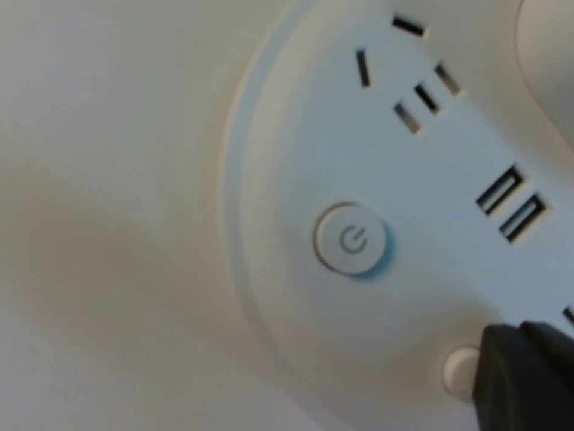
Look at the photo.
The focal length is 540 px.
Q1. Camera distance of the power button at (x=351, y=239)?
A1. around 11.2 cm

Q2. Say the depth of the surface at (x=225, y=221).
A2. around 11.4 cm

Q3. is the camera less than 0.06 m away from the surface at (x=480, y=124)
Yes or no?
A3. no

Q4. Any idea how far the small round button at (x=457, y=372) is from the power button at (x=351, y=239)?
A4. around 3.8 cm

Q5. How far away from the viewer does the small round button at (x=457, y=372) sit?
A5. around 11.8 cm

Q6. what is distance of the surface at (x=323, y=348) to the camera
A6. around 11.5 cm

